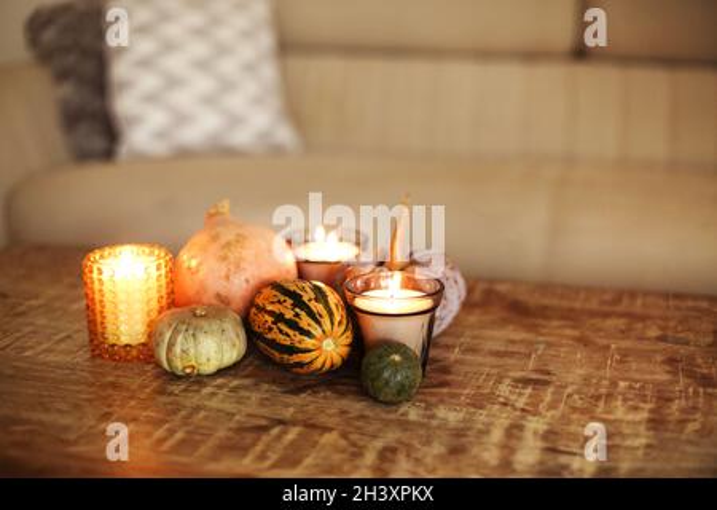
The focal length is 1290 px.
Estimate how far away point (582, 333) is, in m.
1.146
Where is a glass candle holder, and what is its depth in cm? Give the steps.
Position in the image: (126, 298)
Edge pixels: (113, 359), (136, 244)
Span in the image = √((136 − 113)² + (359 − 244)²) = 117 px
Physical span ≈ 9.7 cm
Depth = focal length × physical span / span in the image = 1290 × 9.7 / 117 = 106.9 cm
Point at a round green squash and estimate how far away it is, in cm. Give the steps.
Position in the image: (301, 325)
Edge pixels: (254, 300), (349, 351)
Span in the image = √((349 − 254)² + (351 − 300)²) = 108 px
Physical span ≈ 8.7 cm
Depth = focal length × physical span / span in the image = 1290 × 8.7 / 108 = 103.9 cm
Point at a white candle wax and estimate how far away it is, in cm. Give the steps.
Position in the image: (394, 316)
Edge pixels: (354, 306), (429, 324)
Span in the image = √((429 − 354)² + (324 − 306)²) = 77 px
Physical span ≈ 6.1 cm
Depth = focal length × physical span / span in the image = 1290 × 6.1 / 77 = 102.2 cm
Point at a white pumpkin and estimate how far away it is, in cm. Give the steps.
Position in the image: (198, 340)
Edge pixels: (153, 343), (246, 335)
Span in the image = √((246 − 153)² + (343 − 335)²) = 93 px
Physical span ≈ 7.4 cm
Depth = focal length × physical span / span in the image = 1290 × 7.4 / 93 = 102.6 cm
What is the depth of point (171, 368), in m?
1.031
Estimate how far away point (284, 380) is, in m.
1.036
